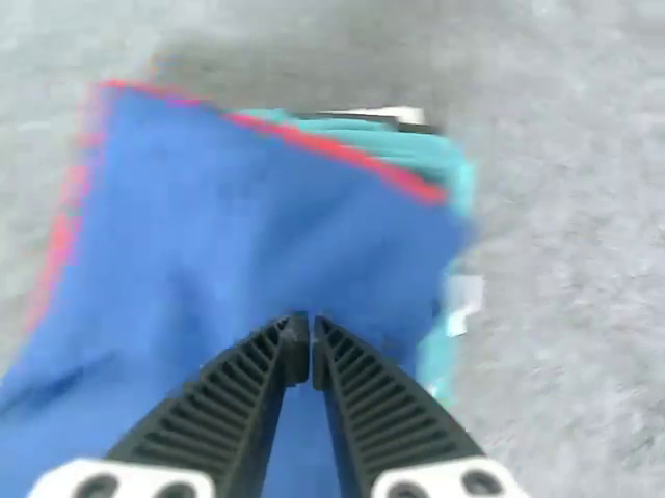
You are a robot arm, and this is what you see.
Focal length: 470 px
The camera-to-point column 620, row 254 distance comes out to 0.234 m.
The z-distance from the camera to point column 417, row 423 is 0.090 m.
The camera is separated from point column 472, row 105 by 0.237 m.
